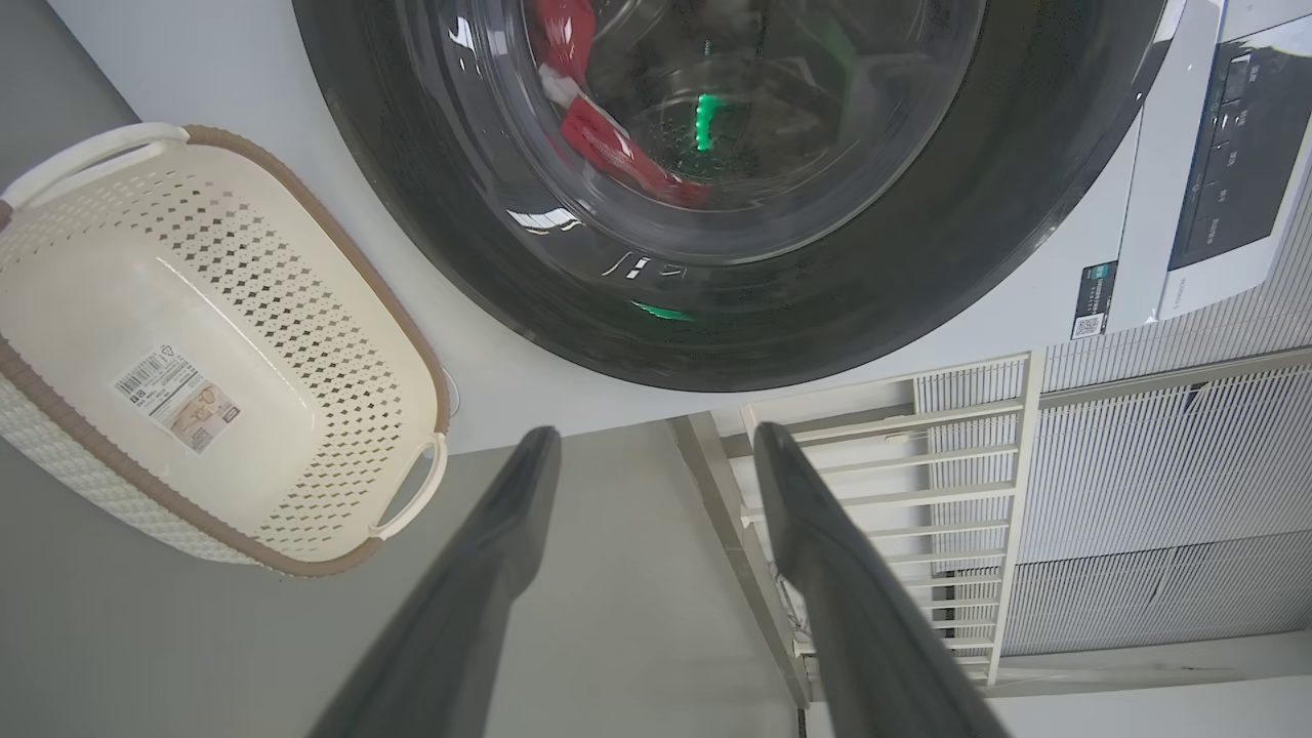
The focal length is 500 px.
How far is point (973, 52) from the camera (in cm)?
30.1
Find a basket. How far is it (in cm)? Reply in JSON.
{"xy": [226, 387], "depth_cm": 43.0}
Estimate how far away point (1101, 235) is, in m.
0.335
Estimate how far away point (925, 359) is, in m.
0.410
